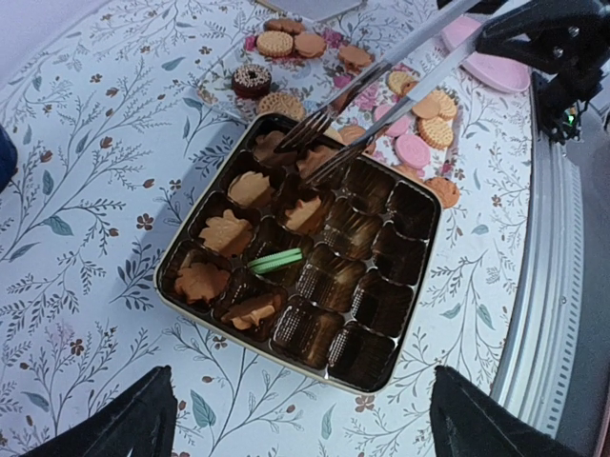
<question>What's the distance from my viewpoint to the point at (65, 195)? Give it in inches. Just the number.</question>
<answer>10</answer>
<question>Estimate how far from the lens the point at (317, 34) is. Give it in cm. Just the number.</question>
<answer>40</answer>
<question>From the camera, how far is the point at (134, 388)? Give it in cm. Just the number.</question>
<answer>7</answer>
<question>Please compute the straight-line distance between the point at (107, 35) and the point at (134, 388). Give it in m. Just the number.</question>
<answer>0.47</answer>
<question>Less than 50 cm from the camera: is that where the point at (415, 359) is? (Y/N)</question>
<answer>Y</answer>
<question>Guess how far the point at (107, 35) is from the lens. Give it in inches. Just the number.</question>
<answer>14</answer>
